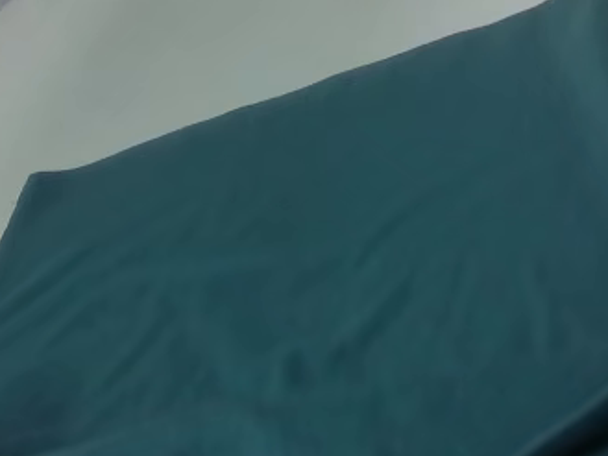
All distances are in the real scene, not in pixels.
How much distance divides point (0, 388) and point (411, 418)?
26.6cm

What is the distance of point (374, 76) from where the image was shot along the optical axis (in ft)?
1.97

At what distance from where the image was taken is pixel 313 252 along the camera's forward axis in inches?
20.04

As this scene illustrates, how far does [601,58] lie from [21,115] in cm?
54.3

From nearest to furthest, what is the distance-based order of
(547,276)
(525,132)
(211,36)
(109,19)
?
(547,276) → (525,132) → (211,36) → (109,19)

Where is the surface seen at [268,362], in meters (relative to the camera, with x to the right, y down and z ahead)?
(-0.015, 0.056, 0.467)

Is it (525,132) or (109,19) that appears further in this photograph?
(109,19)

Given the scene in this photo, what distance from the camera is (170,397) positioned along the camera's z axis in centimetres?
48.6

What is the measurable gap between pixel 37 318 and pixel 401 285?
9.57 inches

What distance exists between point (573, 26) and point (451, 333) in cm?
17.9

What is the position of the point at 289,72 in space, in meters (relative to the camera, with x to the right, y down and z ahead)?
(-0.009, -0.093, 0.669)

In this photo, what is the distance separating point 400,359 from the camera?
0.42 m

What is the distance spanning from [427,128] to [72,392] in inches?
8.33

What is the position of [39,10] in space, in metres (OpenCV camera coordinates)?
(-0.263, -0.218, 1.101)

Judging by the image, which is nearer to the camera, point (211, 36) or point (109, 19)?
point (211, 36)

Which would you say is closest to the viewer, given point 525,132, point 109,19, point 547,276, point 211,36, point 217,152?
point 547,276

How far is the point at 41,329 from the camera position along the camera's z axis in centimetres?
59.9

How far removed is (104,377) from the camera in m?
0.53

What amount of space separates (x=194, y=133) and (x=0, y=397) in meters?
0.20

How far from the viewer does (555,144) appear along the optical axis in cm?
46.8

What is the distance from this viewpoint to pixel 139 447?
18.60 inches

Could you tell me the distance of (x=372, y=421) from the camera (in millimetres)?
406
